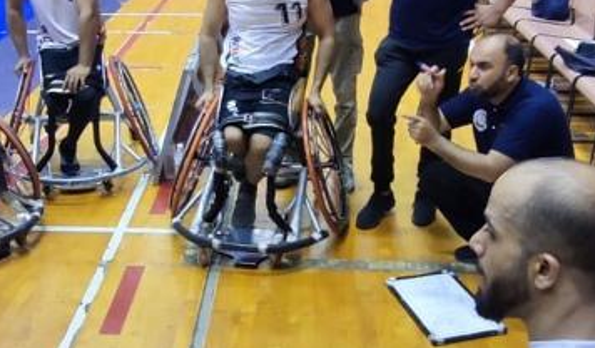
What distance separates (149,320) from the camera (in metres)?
3.22

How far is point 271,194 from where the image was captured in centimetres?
356

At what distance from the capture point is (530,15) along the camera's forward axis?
6.12m

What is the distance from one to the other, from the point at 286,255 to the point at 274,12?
114 cm

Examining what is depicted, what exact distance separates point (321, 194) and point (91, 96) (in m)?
1.44

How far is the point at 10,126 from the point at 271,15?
149 cm

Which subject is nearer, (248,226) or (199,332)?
(199,332)

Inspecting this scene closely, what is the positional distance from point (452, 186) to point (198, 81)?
4.84 feet

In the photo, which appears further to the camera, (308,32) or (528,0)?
(528,0)

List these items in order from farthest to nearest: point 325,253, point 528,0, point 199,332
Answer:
point 528,0, point 325,253, point 199,332

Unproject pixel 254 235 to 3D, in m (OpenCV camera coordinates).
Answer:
(-0.20, 0.29, 3.74)

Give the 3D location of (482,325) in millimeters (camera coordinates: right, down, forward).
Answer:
(723, 595, 3193)

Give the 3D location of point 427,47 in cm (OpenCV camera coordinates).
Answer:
(60, -59, 377)

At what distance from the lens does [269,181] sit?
3.55 m

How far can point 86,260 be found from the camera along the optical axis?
366 centimetres

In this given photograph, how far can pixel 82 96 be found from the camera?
4.20 meters

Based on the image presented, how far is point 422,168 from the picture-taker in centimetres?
384

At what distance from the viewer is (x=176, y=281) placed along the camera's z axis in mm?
3512

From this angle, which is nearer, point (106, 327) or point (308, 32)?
point (106, 327)

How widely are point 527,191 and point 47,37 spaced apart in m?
3.59

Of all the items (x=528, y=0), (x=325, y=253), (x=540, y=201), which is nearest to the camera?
(x=540, y=201)

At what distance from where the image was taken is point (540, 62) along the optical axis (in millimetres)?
6890

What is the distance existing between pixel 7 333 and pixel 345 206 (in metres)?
1.71
